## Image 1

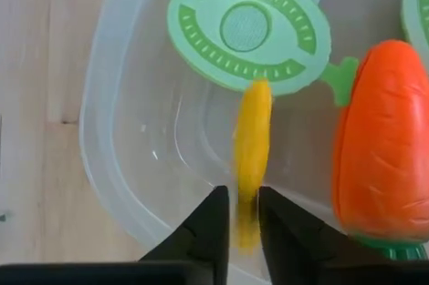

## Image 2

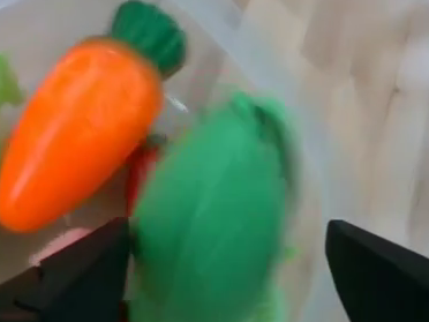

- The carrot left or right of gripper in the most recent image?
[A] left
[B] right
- [A] left
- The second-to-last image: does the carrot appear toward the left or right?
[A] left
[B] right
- [B] right
